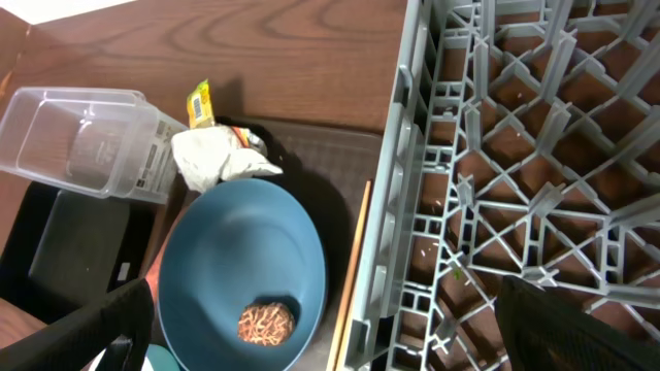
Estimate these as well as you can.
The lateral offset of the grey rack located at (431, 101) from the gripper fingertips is 10.1 centimetres right.
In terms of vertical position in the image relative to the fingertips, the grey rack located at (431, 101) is further up.
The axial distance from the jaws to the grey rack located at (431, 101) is 26.0 centimetres.
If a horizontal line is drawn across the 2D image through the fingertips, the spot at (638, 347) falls below it.
